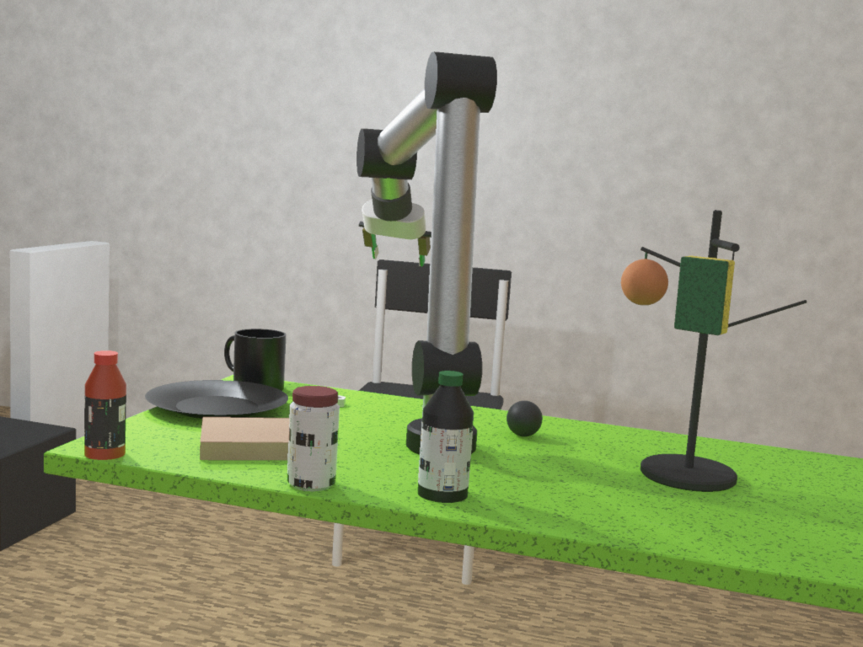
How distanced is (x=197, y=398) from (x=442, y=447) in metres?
0.577

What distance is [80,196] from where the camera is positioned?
4.088 metres

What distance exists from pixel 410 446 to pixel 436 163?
40.9cm

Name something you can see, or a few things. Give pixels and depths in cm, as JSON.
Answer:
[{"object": "bottle", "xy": [104, 409], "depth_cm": 131.8}, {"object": "plate", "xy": [217, 398], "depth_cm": 167.0}]

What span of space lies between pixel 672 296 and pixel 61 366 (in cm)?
216.7

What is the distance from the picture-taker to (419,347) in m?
1.444

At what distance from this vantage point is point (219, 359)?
4.087m

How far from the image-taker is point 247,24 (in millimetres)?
3853

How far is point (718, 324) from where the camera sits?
121.7 centimetres

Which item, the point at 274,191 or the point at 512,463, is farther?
the point at 274,191

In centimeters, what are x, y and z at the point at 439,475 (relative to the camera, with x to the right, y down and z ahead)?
(1.0, 18.9, 124.7)

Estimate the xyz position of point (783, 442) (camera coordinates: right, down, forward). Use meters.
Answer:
(1.309, 0.444, 3.728)

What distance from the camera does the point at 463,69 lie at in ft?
4.547

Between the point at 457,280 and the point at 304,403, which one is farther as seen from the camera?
the point at 457,280

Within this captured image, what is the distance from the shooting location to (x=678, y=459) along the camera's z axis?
145.8cm

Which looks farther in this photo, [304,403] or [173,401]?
[173,401]

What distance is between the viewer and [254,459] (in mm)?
1369

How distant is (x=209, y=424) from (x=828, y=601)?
0.841 meters
